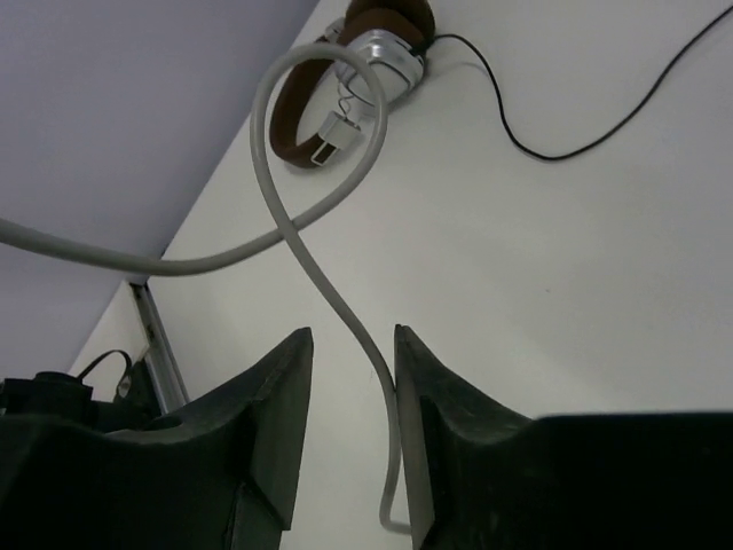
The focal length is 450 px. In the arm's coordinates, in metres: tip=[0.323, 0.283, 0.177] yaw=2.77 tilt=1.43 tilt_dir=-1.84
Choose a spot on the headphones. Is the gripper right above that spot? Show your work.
Headphones: pixel (383, 29)
Going straight down, the gripper lands at: (529, 416)
Error right in the image ≈ -0.030 m
Error up in the image ≈ 0.293 m
Image right, in the arm's axes = (cos(yaw), sin(yaw)) = (cos(2.77), sin(2.77)) = (-0.932, 0.363)
Image up, in the arm's axes = (-sin(yaw), cos(yaw)) = (-0.363, -0.932)
Move = error right × image right + error up × image up = -0.030 × (-0.932, 0.363) + 0.293 × (-0.363, -0.932) = (-0.078, -0.284) m
Target = tip + move = (0.323, 0.283) + (-0.078, -0.284) = (0.245, -0.001) m
Distance to move = √((-0.078)² + (-0.284)²) = 0.295 m
Lined up (within 0.02 m)? 0.295 ≥ 0.02, so no
